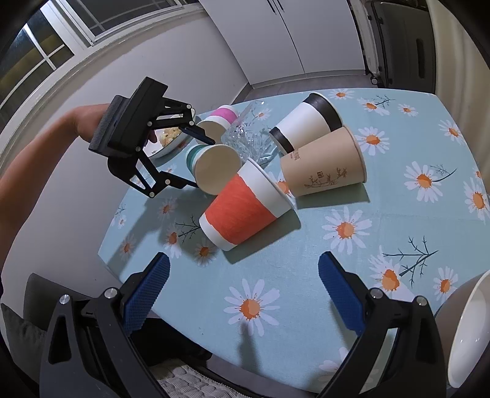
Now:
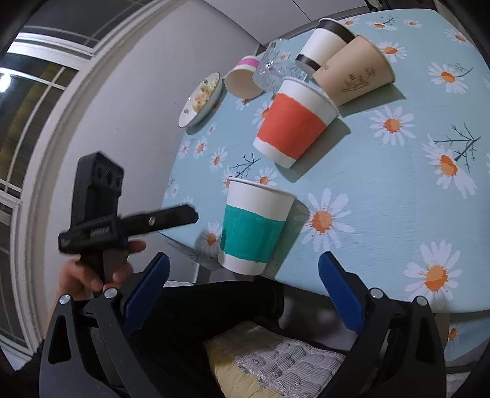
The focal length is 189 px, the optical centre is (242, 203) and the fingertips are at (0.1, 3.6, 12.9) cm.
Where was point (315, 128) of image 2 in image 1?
[264, 220]
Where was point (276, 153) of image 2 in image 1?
[218, 237]
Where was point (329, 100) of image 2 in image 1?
[286, 196]
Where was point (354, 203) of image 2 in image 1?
[285, 300]
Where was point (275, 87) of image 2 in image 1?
[242, 153]
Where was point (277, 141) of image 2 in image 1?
[222, 226]
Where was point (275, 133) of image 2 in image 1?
[222, 217]
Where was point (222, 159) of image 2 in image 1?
[171, 210]
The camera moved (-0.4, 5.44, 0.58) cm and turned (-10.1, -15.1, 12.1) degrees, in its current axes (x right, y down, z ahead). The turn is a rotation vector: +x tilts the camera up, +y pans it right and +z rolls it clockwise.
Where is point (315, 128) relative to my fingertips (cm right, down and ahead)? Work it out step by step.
Match in image 1: (264, 220)
Lens distortion: too large to triangulate
Depth by eye ~ 17.9 cm
Right of the camera ~ 7.8 cm
Down from the camera ~ -8.0 cm
From the fingertips = (right, down, depth) - fingertips = (7.8, -8.0, 17.9) - (0.1, 3.6, 12.9) = (7.7, -11.6, 5.0) cm
Would closing now pinch that exact spot? no
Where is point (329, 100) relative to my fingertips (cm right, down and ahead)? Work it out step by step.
Match in image 1: (286, 196)
Lens distortion: too large to triangulate
Depth by eye ~ 15.6 cm
Right of the camera ~ 8.8 cm
Down from the camera ~ -10.4 cm
From the fingertips = (right, down, depth) - fingertips = (8.8, -10.4, 15.6) - (0.1, 3.6, 12.9) = (8.7, -14.0, 2.7) cm
Would closing now pinch that exact spot? no
